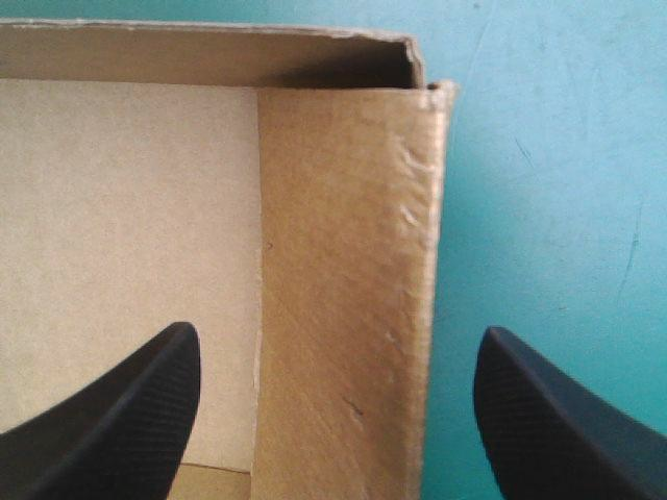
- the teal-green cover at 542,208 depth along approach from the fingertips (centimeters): 8.2
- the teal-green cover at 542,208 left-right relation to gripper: right
